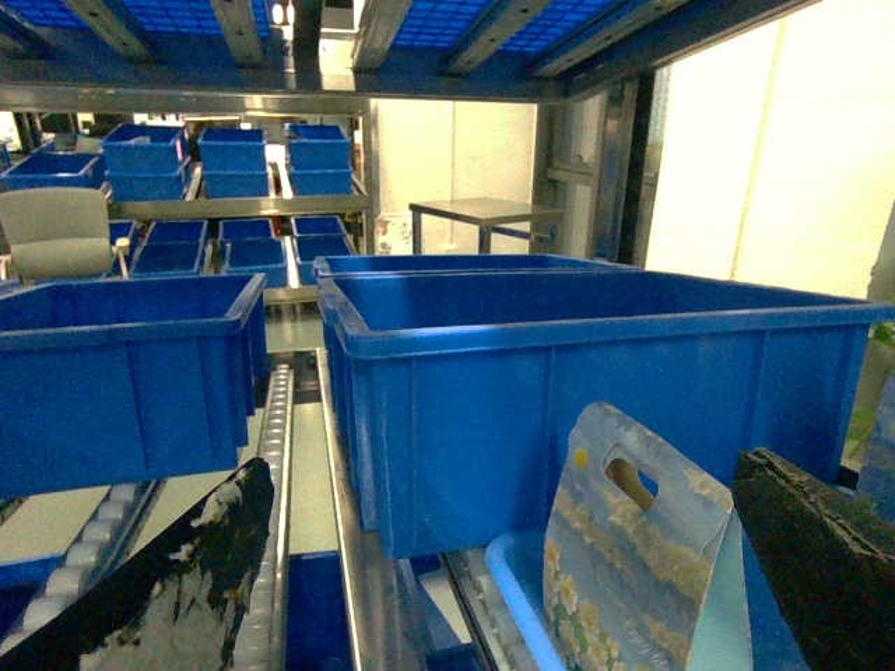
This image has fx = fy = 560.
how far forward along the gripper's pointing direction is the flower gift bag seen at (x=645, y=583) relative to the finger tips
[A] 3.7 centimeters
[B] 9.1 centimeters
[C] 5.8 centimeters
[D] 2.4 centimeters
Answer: B
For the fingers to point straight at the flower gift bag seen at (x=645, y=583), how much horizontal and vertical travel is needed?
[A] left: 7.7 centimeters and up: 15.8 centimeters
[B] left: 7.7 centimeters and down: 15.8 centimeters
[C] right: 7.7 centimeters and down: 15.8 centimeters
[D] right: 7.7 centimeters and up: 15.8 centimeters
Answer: C
